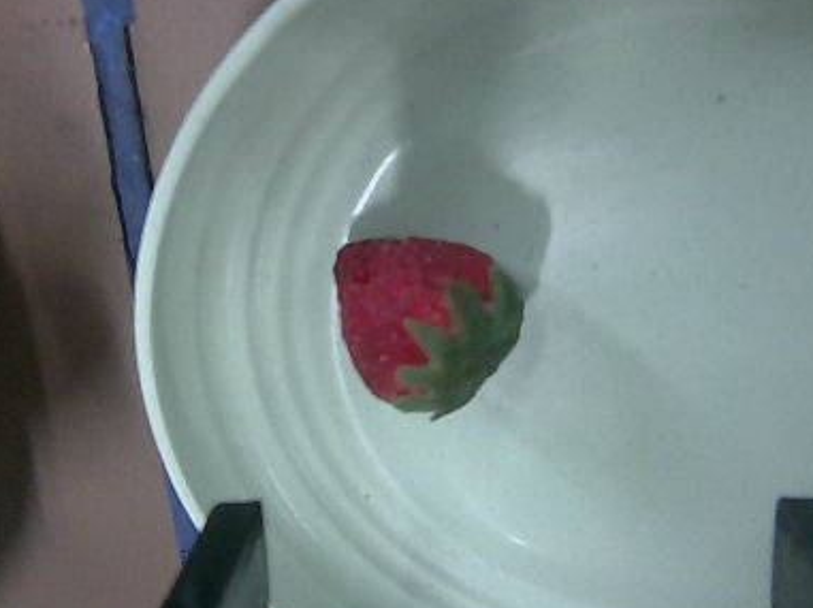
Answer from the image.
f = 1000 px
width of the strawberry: 3.0cm.
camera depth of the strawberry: 16.2cm.
